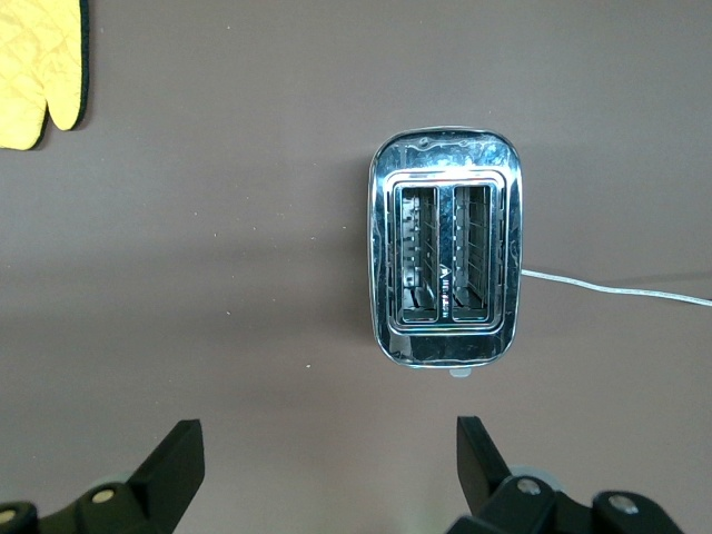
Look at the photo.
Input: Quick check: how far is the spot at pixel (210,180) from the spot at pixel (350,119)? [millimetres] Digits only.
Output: 215
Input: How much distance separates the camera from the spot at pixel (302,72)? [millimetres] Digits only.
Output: 578
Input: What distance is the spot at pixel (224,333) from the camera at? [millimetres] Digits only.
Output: 646
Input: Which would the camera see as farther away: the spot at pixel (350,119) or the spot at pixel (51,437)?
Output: spot at pixel (51,437)
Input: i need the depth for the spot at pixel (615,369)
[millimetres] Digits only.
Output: 626
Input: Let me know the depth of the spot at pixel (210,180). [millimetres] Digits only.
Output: 609
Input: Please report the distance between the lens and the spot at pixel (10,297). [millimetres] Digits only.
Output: 657
